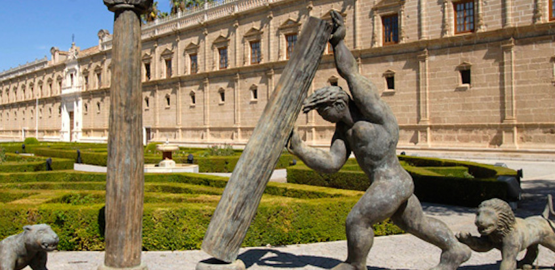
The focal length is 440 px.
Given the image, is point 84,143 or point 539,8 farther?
point 84,143

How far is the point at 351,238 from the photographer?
162 inches

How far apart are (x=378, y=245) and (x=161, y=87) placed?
111ft

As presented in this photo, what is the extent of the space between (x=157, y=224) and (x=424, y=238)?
358 centimetres

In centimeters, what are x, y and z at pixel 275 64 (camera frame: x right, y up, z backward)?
(-16, 455, -2850)

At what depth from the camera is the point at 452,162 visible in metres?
14.4

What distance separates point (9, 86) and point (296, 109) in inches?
2734

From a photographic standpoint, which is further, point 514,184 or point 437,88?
point 437,88

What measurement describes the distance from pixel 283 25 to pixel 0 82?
54.6 metres

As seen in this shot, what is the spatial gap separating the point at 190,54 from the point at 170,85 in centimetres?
344

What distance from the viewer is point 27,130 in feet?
184

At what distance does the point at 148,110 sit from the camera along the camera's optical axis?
38826 mm

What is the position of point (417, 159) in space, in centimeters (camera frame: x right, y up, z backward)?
(501, -88, -1601)

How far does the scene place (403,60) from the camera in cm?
2313

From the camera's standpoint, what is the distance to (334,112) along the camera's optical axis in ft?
13.4

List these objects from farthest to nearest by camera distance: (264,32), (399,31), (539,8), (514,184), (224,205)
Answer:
(264,32) > (399,31) > (539,8) > (514,184) > (224,205)

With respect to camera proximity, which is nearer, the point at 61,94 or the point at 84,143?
the point at 84,143

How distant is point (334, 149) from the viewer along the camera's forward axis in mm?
4260

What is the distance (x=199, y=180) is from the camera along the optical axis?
10.9 meters

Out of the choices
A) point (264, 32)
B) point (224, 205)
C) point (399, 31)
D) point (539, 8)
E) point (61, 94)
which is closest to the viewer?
point (224, 205)

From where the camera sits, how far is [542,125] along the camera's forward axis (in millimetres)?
18895

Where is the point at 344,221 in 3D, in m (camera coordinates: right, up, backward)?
(1.01, -1.31, -6.73)

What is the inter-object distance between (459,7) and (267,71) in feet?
39.8
